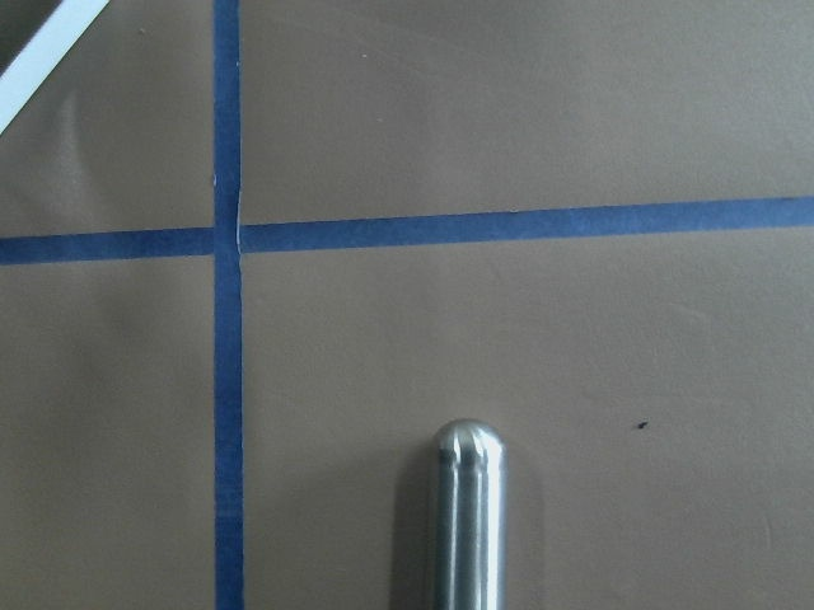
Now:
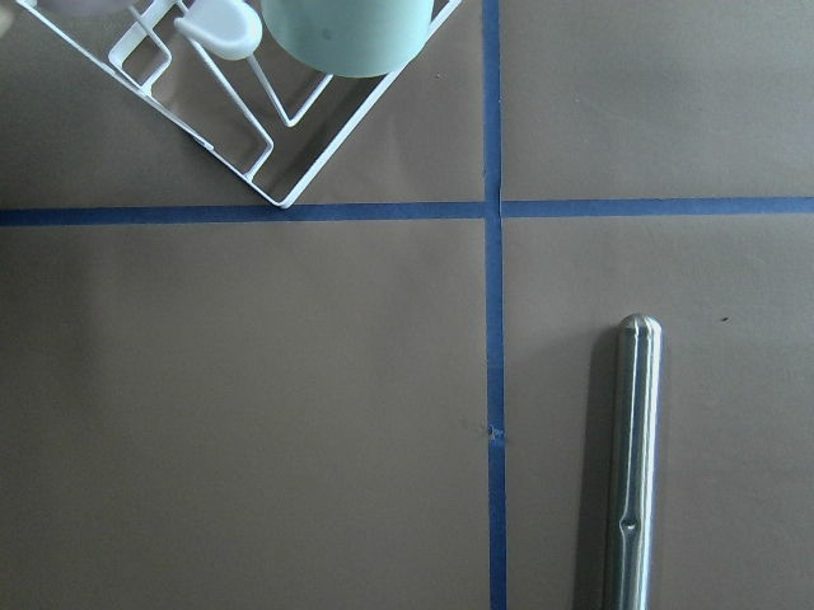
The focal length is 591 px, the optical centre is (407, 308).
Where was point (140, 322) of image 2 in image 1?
out of view
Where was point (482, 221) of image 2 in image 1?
[210, 260]
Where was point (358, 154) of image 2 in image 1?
[16, 160]
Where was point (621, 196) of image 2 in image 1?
[443, 210]
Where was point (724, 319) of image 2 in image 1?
[640, 425]
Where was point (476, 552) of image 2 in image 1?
out of view
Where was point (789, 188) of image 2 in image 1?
[748, 185]
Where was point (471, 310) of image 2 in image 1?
[189, 413]
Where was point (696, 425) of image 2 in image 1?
out of view
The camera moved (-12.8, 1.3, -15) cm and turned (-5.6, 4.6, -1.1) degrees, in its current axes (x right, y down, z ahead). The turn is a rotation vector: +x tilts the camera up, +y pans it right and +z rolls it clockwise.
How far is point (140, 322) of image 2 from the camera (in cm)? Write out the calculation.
In image 1: out of view, so can't triangulate
Estimated depth ≈ 34.6 cm
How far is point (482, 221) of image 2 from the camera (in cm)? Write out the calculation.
In image 1: (210, 260)
Lens distortion: small
With the camera's turn undone = (210, 260) rotated by (5.6, -4.6, 1.1) degrees = (154, 194)
Shift in x = 154 - 482 = -328 px
Pixels from centre = 154 - 407 = -253 px
Depth = (focal length × move right - pixels from centre × move ahead) / shift = (591 × (-12.8) - (-253) × (-15)) / (-328) = (-7564.8 - 3795) / (-328) = -11359.8 / (-328) = 34.6 cm
